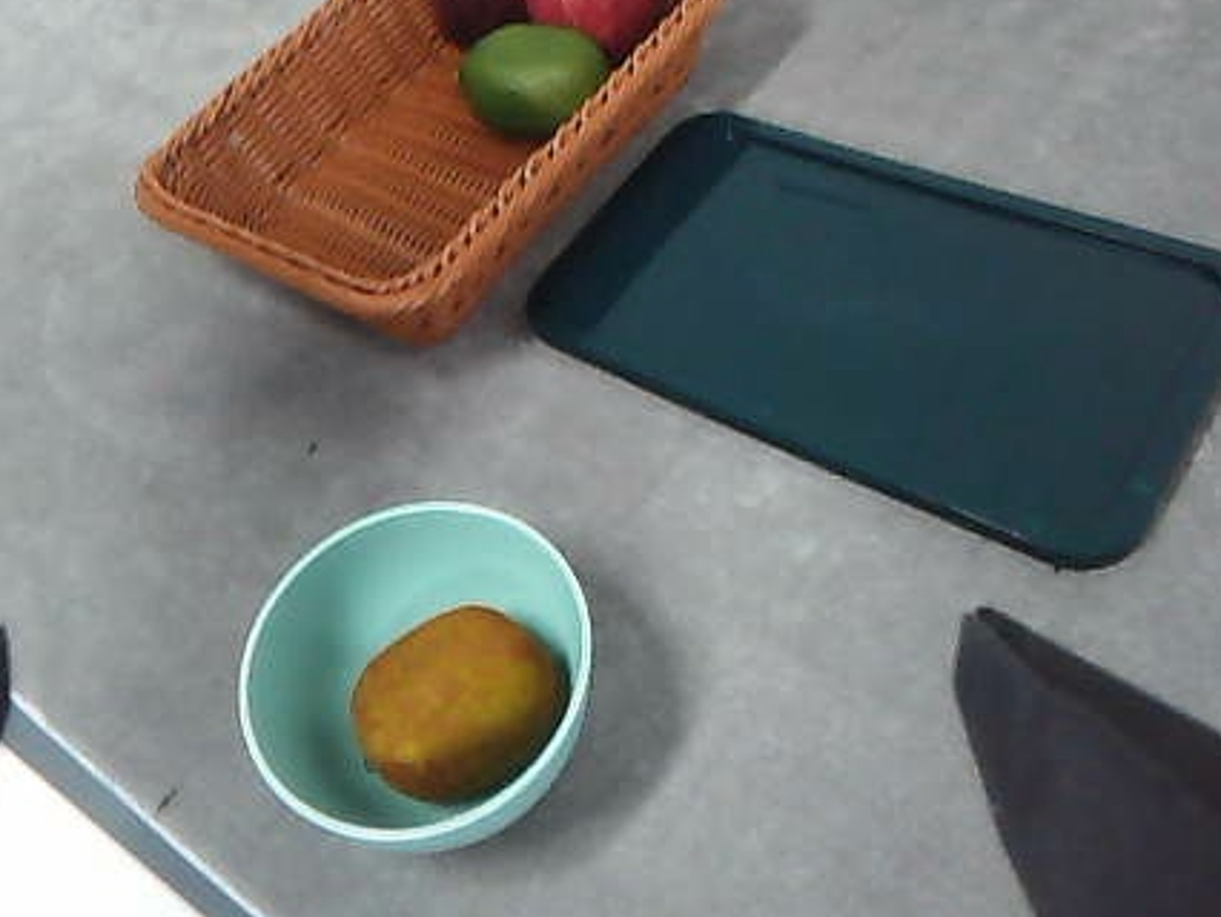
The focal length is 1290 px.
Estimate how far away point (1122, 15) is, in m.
0.635
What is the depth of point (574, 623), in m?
0.437
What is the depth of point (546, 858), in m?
0.430
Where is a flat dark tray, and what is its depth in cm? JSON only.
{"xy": [898, 325], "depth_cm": 53.7}
